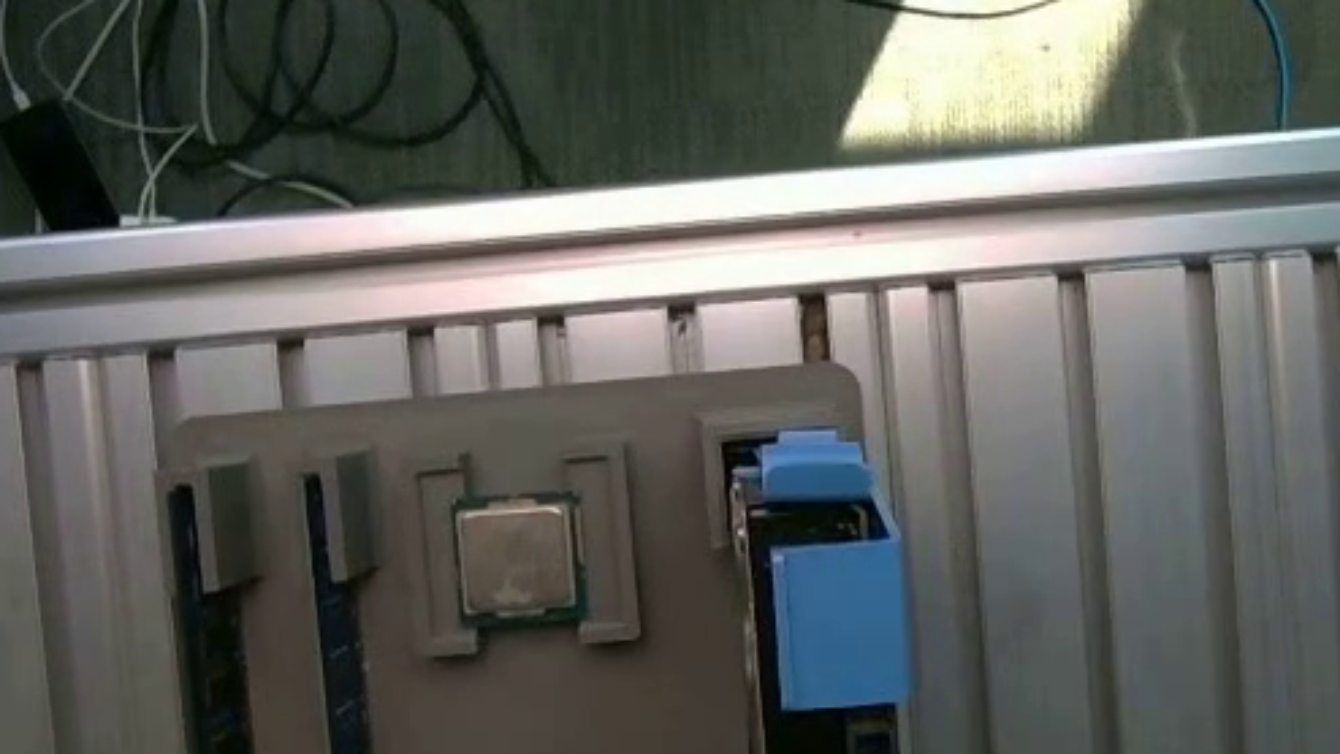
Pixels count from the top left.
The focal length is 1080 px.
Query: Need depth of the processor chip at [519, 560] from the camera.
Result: 307 mm
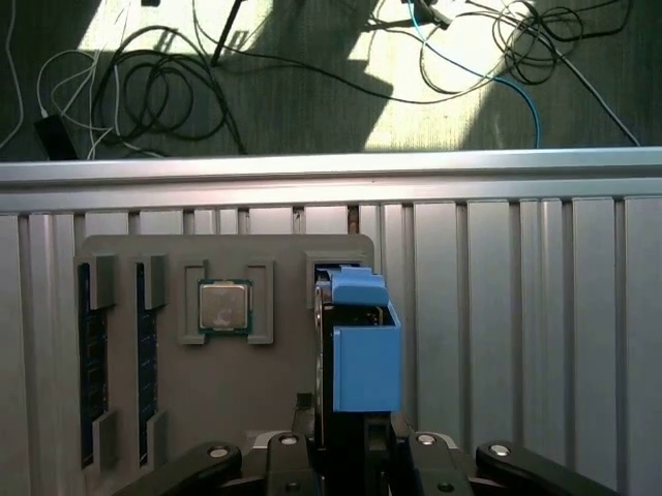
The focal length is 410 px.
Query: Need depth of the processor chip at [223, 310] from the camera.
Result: 277 mm
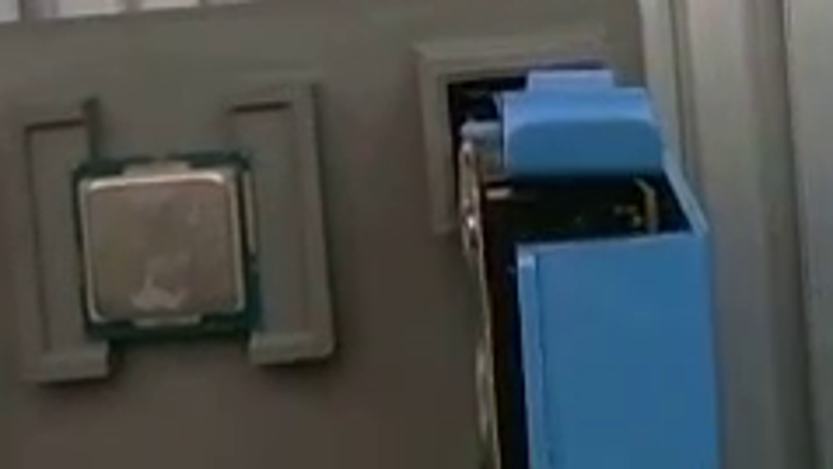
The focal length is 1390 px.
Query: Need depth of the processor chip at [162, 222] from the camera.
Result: 284 mm
